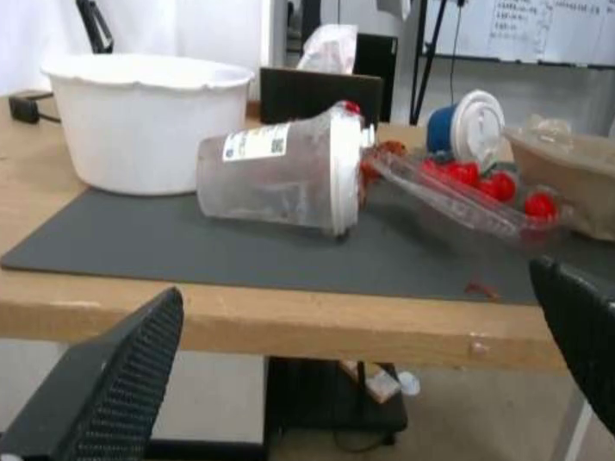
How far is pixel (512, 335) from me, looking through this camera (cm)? 27.7 cm
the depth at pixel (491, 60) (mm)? 2624 mm
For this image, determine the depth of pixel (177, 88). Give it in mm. 393 mm
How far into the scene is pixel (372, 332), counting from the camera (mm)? 275 mm
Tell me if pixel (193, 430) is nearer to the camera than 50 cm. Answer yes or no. No
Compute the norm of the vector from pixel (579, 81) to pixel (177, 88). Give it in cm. 327.5 cm
